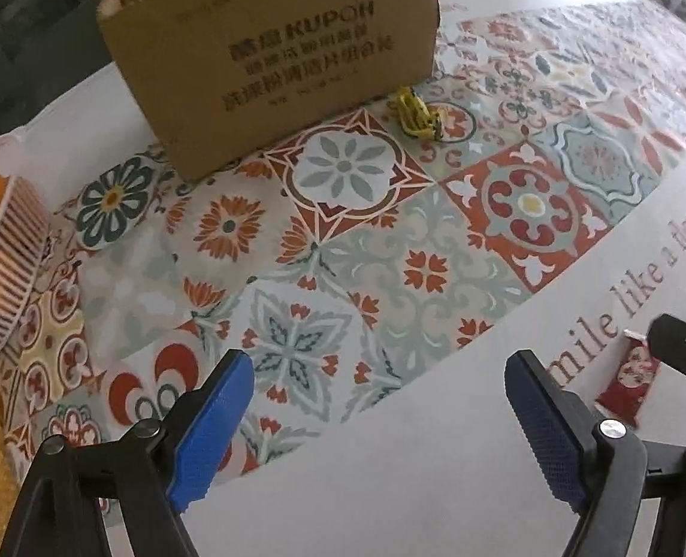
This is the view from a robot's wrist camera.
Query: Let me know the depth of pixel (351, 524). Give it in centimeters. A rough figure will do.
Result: Maybe 16 centimeters.
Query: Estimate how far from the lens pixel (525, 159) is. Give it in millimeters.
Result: Approximately 242 millimeters.
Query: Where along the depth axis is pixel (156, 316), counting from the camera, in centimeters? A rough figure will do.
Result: It's about 22 centimeters away.
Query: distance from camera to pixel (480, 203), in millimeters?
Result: Roughly 231 millimeters.
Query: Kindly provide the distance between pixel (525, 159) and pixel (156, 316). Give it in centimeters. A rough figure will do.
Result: Straight line: 29 centimeters.
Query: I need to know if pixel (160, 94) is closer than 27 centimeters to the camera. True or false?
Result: True
